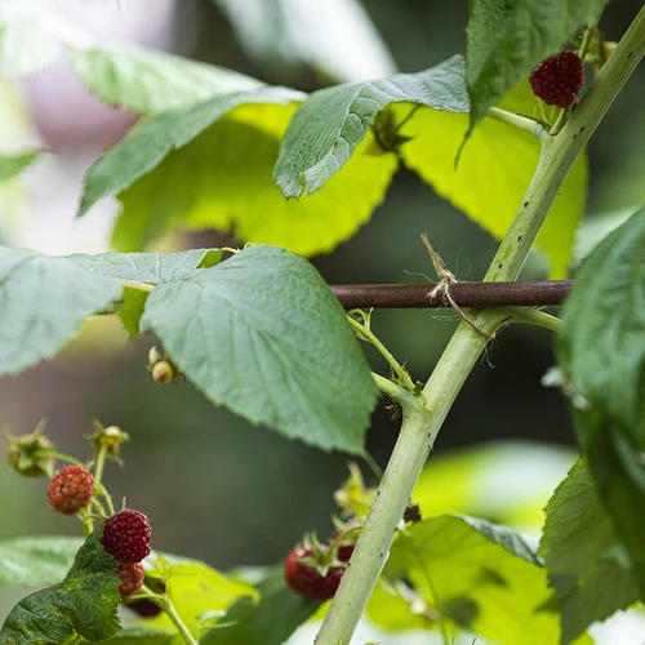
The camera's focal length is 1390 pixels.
Which would the camera see as farther away: the cluster of berries located at (115, 529) or the red raspberry located at (310, 575)?
The red raspberry.

Quick one: the leaf stem located at (383, 352) nearer the lens than point (173, 208)?
Yes.

Can you tell how far point (351, 417) is from the camera?
38.5 cm.

Report the depth difference of point (127, 92) with respect to point (262, 256).
26.3 cm.

Straight-line distance, point (127, 92) to point (173, 208)?
6.7 cm.

Determine the distance from the red raspberry located at (310, 575) to the cluster of berries located at (115, 529).
10.6 cm.

